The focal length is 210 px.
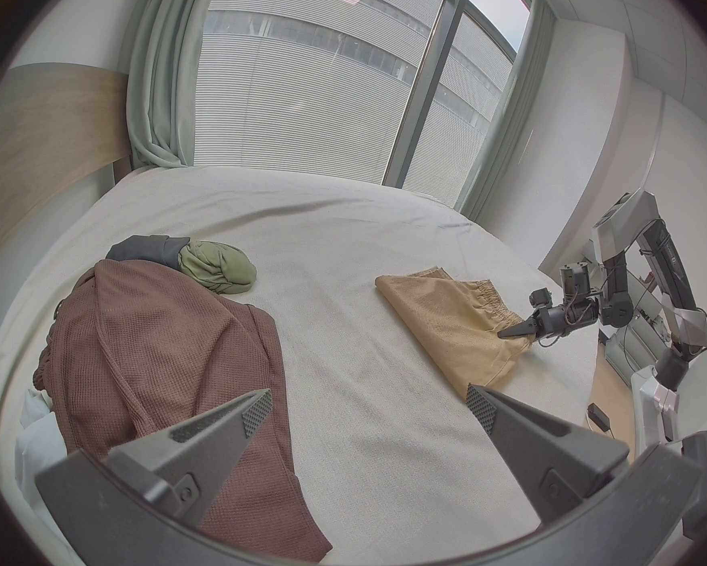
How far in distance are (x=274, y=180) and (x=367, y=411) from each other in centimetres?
91.7

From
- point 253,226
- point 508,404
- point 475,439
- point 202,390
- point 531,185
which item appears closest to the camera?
point 508,404

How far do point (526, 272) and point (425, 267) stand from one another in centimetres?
61.9

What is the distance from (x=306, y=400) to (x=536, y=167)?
2.350 metres

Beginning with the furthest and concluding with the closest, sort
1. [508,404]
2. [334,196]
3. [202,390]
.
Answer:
1. [334,196]
2. [202,390]
3. [508,404]

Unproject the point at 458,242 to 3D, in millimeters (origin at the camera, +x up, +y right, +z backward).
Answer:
(164, 417, -762)

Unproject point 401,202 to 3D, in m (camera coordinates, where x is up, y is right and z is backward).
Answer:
(0.422, 0.249, -1.034)

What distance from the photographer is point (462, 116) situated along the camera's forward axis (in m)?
1.204

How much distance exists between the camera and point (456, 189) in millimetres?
1639

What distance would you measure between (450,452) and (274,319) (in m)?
0.281

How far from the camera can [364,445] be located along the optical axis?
0.583ft

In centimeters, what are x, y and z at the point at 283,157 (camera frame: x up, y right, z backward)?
(73.0, -41.3, -107.8)

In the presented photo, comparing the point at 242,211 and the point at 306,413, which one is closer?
the point at 306,413

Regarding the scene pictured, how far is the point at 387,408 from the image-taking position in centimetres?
21.7

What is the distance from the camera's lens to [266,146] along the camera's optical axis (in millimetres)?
1001

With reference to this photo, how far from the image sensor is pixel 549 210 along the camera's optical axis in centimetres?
132.5

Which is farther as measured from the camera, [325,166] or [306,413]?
[325,166]

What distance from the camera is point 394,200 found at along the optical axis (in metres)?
1.020

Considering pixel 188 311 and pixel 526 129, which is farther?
pixel 526 129

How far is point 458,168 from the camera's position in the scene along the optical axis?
1508mm

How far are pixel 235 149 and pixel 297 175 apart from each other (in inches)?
15.55

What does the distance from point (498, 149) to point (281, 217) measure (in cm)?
196.0

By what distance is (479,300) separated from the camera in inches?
15.33
